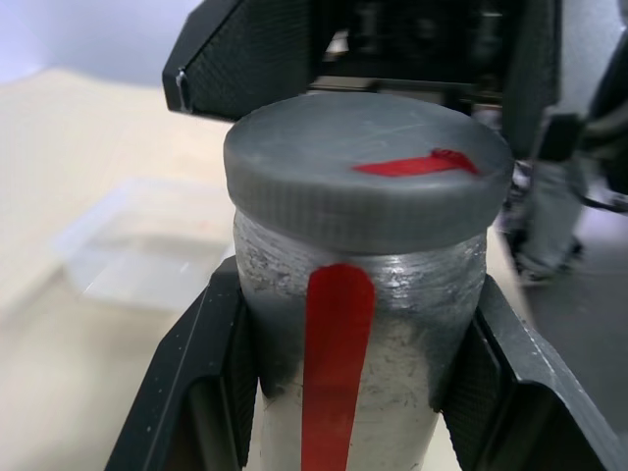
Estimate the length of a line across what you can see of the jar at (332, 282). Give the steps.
True size ≈ 4.1 cm
Endpoints: (240, 282), (483, 282)
Size in pixels = 483 − 240 = 243 px
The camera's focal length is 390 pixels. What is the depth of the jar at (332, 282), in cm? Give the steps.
Distance = focal length × true size ÷ size in pixels = 390 × 4.1 ÷ 243 = 6.6 cm
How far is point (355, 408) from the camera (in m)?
0.07
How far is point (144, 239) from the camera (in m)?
0.30
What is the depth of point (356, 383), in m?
0.06
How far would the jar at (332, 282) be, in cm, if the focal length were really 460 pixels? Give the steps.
Distance = focal length × true size ÷ size in pixels = 460 × 4.1 ÷ 243 = 7.8 cm
